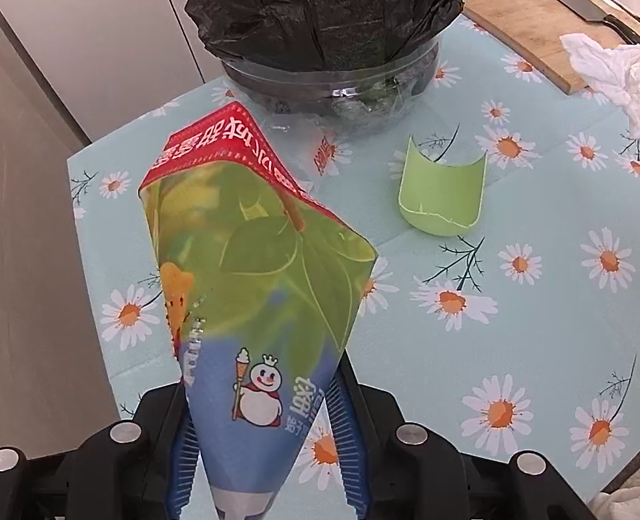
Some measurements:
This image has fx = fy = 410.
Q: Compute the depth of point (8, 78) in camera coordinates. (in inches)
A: 29.2
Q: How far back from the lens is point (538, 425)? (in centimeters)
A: 26.9
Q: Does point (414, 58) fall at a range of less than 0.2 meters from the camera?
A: no
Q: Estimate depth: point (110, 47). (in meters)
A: 1.109
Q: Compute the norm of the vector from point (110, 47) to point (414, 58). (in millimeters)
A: 1226
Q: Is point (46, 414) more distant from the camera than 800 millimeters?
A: no
